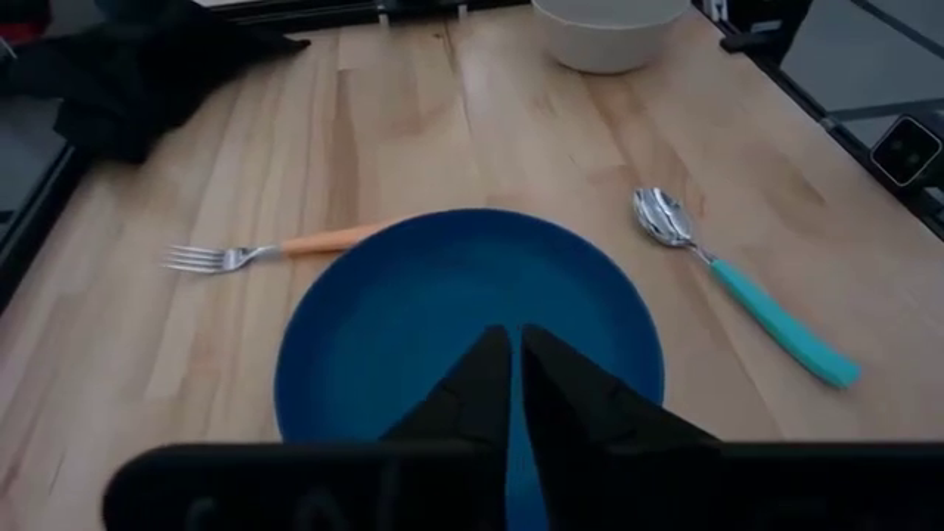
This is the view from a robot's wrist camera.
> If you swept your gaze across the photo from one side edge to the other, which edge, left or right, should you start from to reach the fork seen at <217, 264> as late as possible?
right
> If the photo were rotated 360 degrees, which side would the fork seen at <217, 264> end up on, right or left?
left
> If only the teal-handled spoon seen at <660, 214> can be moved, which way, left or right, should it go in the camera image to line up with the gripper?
left
